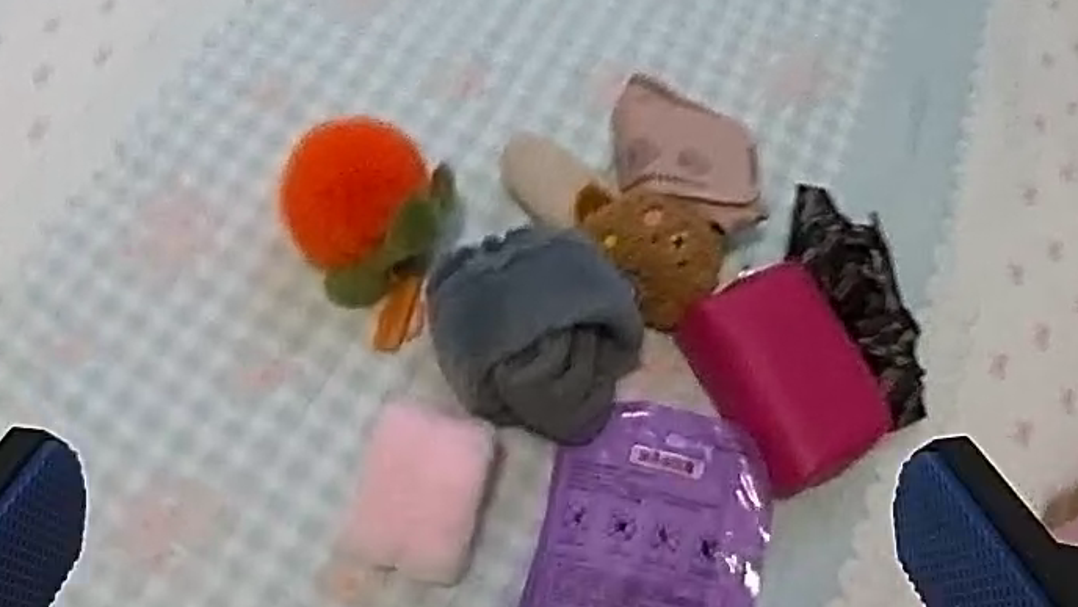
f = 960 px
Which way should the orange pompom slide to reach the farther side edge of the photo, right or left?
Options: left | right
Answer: right
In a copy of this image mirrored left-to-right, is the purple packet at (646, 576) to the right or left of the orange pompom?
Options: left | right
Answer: left
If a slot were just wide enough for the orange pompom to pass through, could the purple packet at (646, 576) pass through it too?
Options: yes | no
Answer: no
